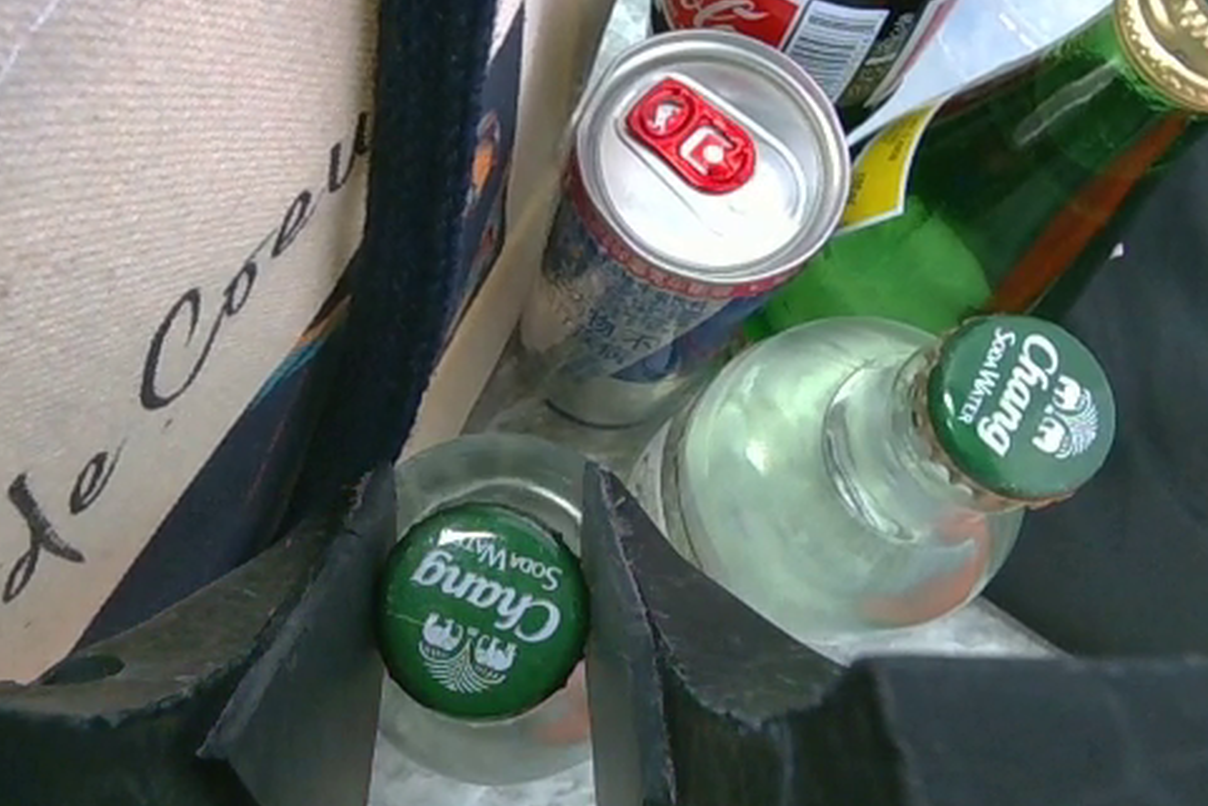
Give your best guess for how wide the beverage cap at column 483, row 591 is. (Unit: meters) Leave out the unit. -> 0.025
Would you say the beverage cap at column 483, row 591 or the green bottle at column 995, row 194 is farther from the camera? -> green bottle
